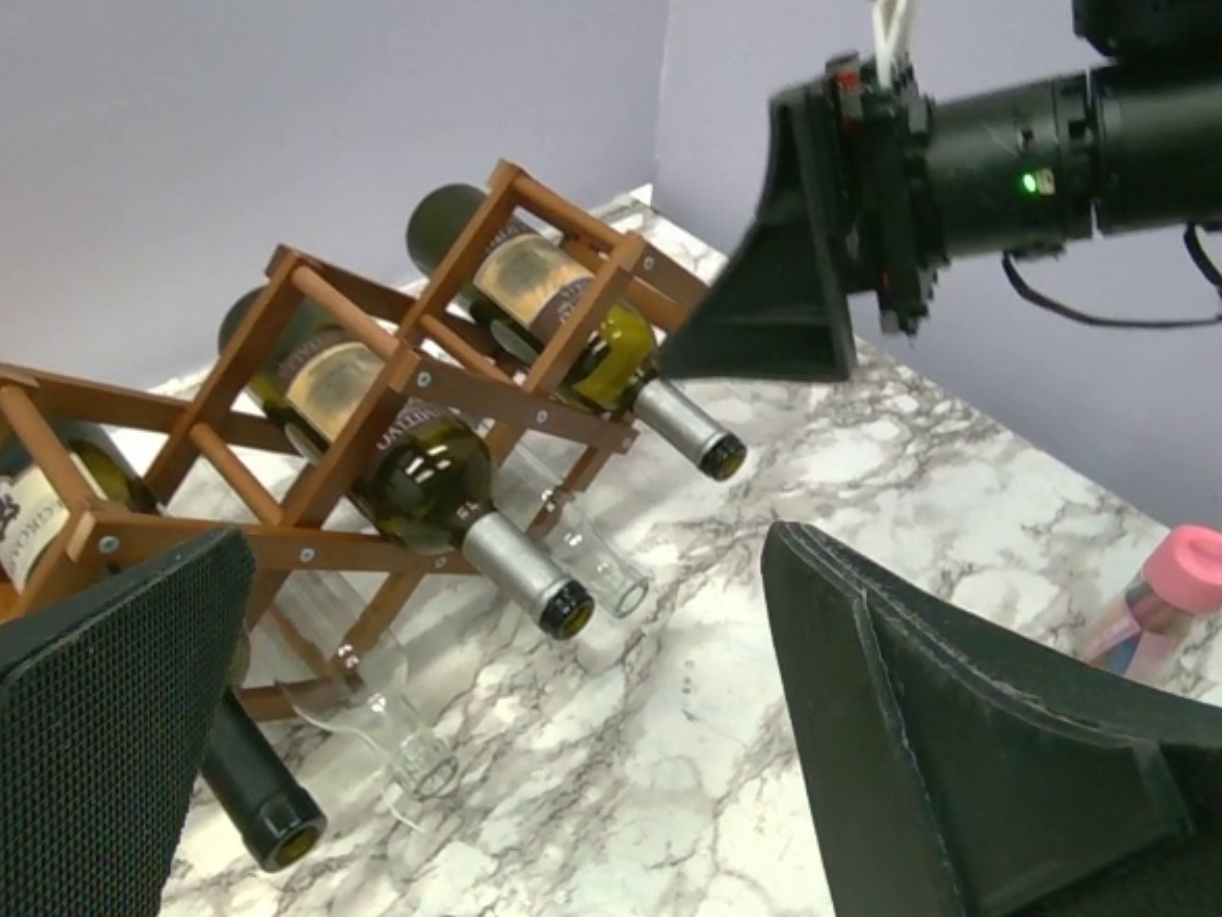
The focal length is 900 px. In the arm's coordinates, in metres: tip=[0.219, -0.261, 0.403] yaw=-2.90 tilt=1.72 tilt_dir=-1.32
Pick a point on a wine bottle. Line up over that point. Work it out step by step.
Wine bottle: pixel (524, 292)
Going straight down, the gripper lands: below the image
Gap right in the image ≈ 0.004 m
Gap up in the image ≈ 0.383 m
Image right, in the arm's axes = (cos(yaw), sin(yaw)) = (cos(-2.90), sin(-2.90)) = (-0.971, -0.239)
Image up, in the arm's axes = (-sin(yaw), cos(yaw)) = (0.239, -0.971)
Move = gap right * image right + gap up * image up = 0.004 * (-0.971, -0.239) + 0.383 * (0.239, -0.971) = (0.088, -0.373) m
New position = tip + move = (0.219, -0.261) + (0.088, -0.373) = (0.307, -0.634) m
Distance to move = sqrt(0.088^2 + (-0.373)^2) = 0.383 m
Lined up before moving (within 0.02 m)? 0.383 >= 0.02, so no
